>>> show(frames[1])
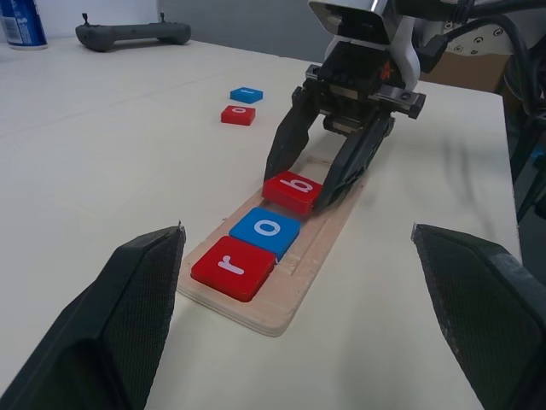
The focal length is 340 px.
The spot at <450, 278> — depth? The spot at <450, 278> has a depth from the camera of 8.4 cm.
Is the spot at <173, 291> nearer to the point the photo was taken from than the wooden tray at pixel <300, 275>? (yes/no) yes
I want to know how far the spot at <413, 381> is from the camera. In camera coordinates, the spot at <413, 381> has a depth of 12.8 cm.
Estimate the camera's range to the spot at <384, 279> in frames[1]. The distance from the camera to the spot at <384, 279> in frames[1] is 17.2 cm.
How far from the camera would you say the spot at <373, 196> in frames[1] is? The depth of the spot at <373, 196> in frames[1] is 24.1 cm.
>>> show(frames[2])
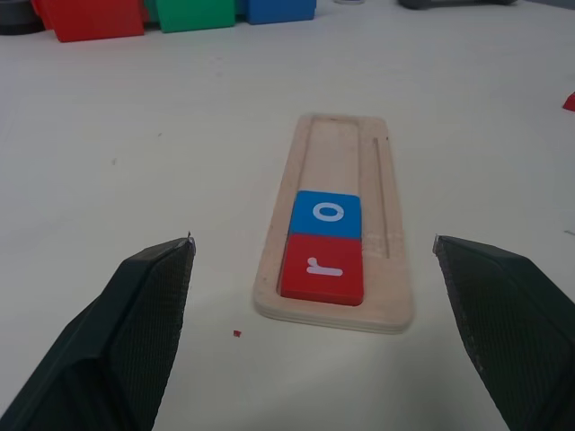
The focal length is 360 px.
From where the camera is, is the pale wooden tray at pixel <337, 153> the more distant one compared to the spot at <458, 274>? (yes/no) yes
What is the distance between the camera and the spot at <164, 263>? The depth at the spot at <164, 263> is 8.1 cm.
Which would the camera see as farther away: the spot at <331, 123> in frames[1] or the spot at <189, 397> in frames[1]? Of the pair the spot at <331, 123> in frames[1] and the spot at <189, 397> in frames[1], the one farther out is the spot at <331, 123> in frames[1].
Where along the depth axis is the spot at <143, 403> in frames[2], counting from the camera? In camera coordinates, the spot at <143, 403> in frames[2] has a depth of 6.8 cm.
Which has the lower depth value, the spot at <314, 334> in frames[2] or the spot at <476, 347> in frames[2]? Comparing the spot at <314, 334> in frames[2] and the spot at <476, 347> in frames[2], the smaller distance from the camera belongs to the spot at <476, 347> in frames[2].
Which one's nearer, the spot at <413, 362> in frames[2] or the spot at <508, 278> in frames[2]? Of the spot at <413, 362> in frames[2] and the spot at <508, 278> in frames[2], the lower depth value goes to the spot at <508, 278> in frames[2].
